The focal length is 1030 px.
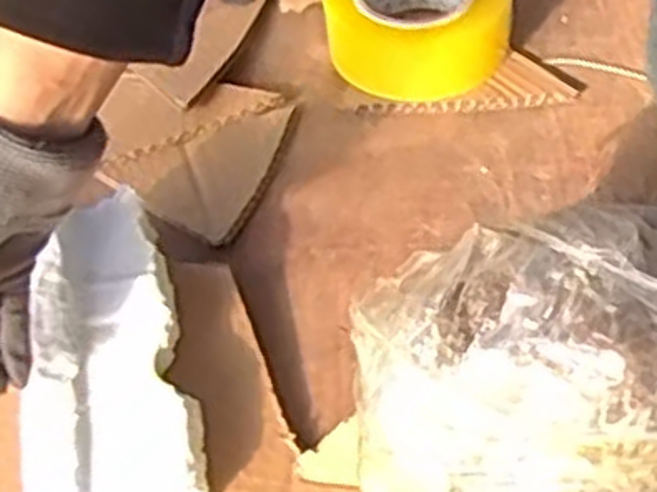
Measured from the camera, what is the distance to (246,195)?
0.644 metres

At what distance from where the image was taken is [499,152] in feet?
2.144

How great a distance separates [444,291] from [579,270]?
50 millimetres

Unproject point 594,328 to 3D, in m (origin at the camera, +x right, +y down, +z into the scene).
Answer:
(0.085, 0.026, 0.321)

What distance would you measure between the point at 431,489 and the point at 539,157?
12.86 inches

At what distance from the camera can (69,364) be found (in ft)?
1.714

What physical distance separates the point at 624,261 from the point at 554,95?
1.211 ft

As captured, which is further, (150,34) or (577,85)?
(577,85)

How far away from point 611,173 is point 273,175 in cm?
21.2

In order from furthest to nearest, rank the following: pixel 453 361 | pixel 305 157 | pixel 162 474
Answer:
pixel 305 157, pixel 162 474, pixel 453 361

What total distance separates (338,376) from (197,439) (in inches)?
3.37

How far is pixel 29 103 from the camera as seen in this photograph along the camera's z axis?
41.2 cm

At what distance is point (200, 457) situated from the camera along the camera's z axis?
504 millimetres

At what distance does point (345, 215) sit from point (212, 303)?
0.107 meters

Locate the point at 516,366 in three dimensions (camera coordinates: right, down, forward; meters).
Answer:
(0.062, 0.040, 0.334)

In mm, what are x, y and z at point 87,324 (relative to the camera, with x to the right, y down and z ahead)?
(-119, 40, 533)

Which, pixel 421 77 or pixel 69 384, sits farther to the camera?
pixel 421 77

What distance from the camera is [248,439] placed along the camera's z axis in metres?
0.525

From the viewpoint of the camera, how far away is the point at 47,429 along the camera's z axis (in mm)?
506

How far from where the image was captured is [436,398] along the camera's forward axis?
0.356 meters

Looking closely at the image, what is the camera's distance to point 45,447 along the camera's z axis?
50.2cm

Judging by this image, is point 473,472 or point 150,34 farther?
point 150,34

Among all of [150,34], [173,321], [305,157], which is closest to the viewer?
[150,34]
